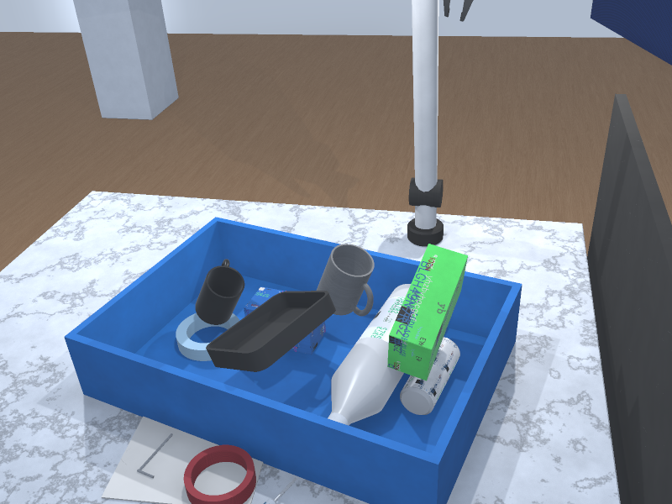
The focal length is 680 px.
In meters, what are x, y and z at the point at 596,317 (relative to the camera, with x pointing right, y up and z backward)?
(0.509, -0.129, -1.335)

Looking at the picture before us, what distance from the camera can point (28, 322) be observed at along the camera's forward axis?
128.0 centimetres

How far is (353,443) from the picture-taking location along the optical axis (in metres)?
0.85

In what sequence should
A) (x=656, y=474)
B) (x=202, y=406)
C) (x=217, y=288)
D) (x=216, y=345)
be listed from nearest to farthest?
(x=656, y=474) → (x=202, y=406) → (x=216, y=345) → (x=217, y=288)

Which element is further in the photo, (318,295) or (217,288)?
(217,288)

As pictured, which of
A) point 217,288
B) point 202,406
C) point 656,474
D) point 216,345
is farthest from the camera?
point 217,288

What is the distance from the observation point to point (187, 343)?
1.16 m

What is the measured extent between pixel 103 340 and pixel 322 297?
1.213 feet

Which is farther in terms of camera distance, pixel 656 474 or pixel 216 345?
pixel 216 345

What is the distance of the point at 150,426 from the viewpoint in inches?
40.86

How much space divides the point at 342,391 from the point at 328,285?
0.657ft

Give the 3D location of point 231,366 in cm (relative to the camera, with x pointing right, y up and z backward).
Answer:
(-15.2, -16.7, -99.6)

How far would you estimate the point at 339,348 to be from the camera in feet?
3.83

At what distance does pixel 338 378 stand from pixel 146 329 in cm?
39.5

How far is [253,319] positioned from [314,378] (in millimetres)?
138

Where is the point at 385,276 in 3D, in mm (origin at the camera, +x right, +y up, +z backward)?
(87, -44, -1206)

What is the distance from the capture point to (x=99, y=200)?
1695 millimetres

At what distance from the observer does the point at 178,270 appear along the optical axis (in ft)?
4.10

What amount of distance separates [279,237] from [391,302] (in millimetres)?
269

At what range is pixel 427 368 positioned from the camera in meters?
0.97

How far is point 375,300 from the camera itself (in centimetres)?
124.4

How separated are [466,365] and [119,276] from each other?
726 mm
